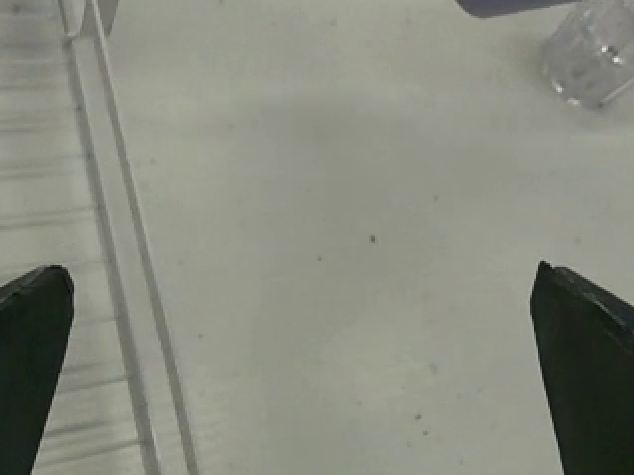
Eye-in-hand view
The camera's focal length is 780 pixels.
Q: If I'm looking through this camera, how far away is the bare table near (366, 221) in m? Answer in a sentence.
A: Looking through the camera, the bare table near (366, 221) is about 0.450 meters away.
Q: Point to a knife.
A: The camera can't see the knife from here.
